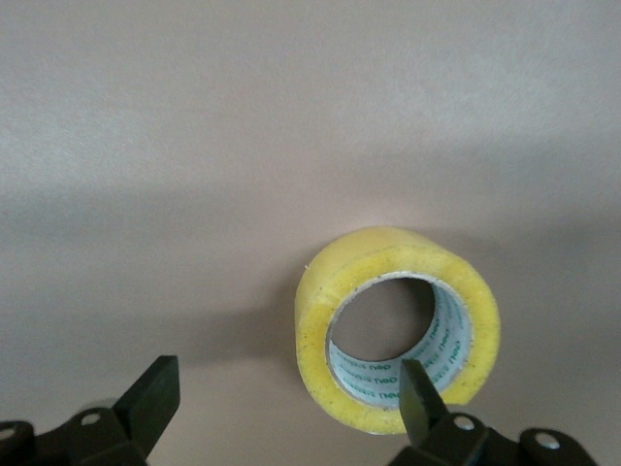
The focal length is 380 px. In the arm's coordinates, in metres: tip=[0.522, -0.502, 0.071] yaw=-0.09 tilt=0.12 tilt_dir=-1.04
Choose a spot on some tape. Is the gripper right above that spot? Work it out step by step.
Tape: pixel (356, 390)
Where the gripper would land: (288, 313)
Offset right in the picture ≈ 0.036 m
Offset up in the picture ≈ -0.029 m
Picture right, in the arm's axes = (cos(yaw), sin(yaw)) = (cos(-0.09), sin(-0.09)) = (0.996, -0.090)
Picture up, in the arm's axes = (-sin(yaw), cos(yaw)) = (0.090, 0.996)
Move = offset right · picture right + offset up · picture up = 0.036 · (0.996, -0.090) + (-0.029) · (0.090, 0.996) = (0.033, -0.032) m
Target = tip + move = (0.522, -0.502) + (0.033, -0.032) = (0.555, -0.534) m
Length of the move = √(0.033² + (-0.032)²) = 0.046 m
Lined up (within 0.02 m)? 0.046 ≥ 0.02, so no
